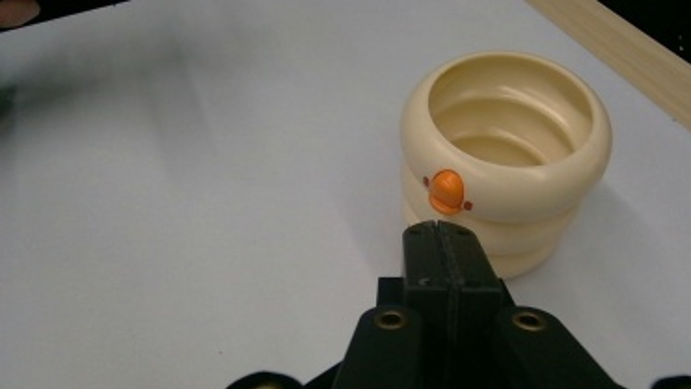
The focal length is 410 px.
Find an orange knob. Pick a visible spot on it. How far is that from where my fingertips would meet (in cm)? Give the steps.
Where the fingertips would meet: pixel (426, 246), depth: about 11.2 cm
Orange knob: pixel (446, 190), depth: about 17.9 cm
Forward = object depth - fingertip depth = 17.9 - 11.2 = 6.7 cm
Right of the fingertips: about 1.4 cm
Down from the fingertips: about -2.1 cm
Total distance = sqrt(forward^2 + right^2 + down^2) = sqrt(6.7^2 + 1.4^2 + (-2.1)^2) = 7.2 cm
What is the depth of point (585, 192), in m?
0.187
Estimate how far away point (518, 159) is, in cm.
24.5
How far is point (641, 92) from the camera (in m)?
0.335
